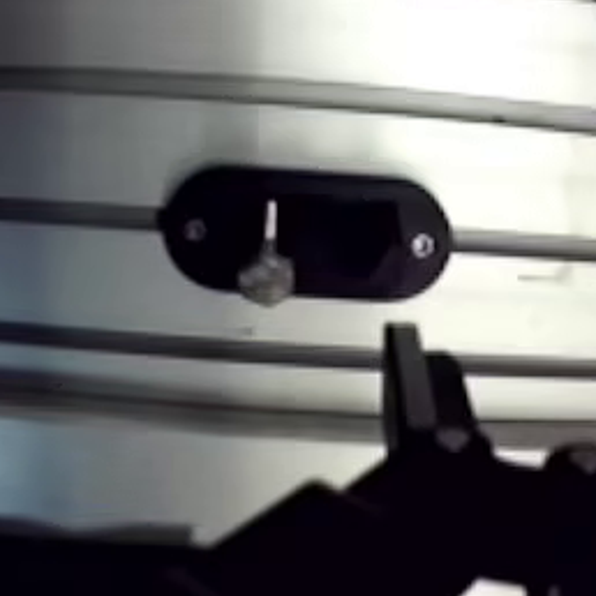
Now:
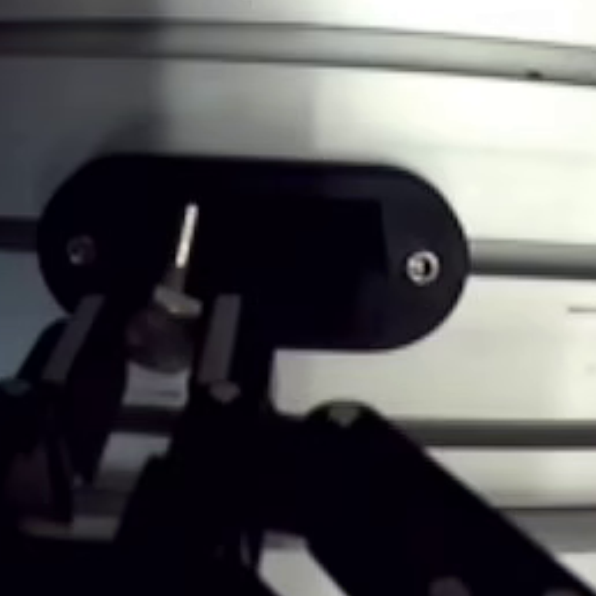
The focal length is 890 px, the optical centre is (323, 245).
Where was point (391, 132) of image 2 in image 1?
[404, 156]
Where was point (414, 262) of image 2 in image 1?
[417, 242]
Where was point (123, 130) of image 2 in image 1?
[224, 150]
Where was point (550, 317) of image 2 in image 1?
[506, 282]
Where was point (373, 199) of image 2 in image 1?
[392, 201]
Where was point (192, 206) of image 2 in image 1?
[272, 202]
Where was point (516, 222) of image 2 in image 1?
[484, 218]
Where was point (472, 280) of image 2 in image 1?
[454, 256]
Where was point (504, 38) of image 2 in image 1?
[479, 95]
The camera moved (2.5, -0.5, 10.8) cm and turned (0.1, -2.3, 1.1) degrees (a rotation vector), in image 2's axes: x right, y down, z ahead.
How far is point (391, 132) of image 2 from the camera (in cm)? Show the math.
Match in image 1: (404, 156)
Lens distortion: small
Corrected for the turn = (404, 156) rotated by (-0.1, 2.3, -1.1) degrees = (438, 155)
Shift in x = 438 − 391 = 47 px
Pixels from centre = 438 − 323 = 115 px
Depth = (focal length × move right − pixels from centre × move ahead) ÷ shift = (890 × 2.5 − 115 × 10.8) ÷ 47 = (2225 − 1242) ÷ 47 = 983 ÷ 47 = 20.9 cm
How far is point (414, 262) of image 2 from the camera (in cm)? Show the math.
Match in image 1: (417, 242)
Lens distortion: small
Corrected for the turn = (417, 242) rotated by (-0.1, 2.3, -1.1) degrees = (453, 241)
Shift in x = 453 − 414 = 39 px
Pixels from centre = 453 − 323 = 130 px
Depth = (focal length × move right − pixels from centre × move ahead) ÷ shift = (890 × 2.5 − 130 × 10.8) ÷ 39 = (2225 − 1404) ÷ 39 = 821 ÷ 39 = 21.1 cm
